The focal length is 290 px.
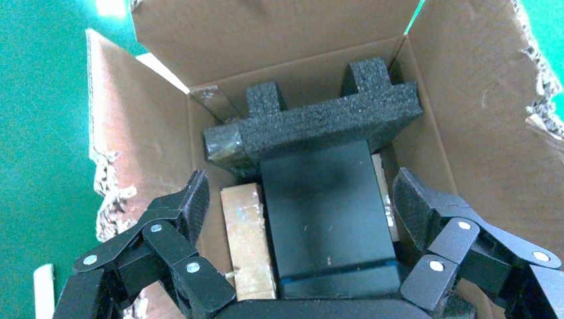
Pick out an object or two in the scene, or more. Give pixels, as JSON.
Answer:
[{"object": "dark flat slab", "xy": [326, 212]}, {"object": "foam", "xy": [319, 126]}]

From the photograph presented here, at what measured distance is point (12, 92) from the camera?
43.5cm

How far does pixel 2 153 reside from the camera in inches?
16.77
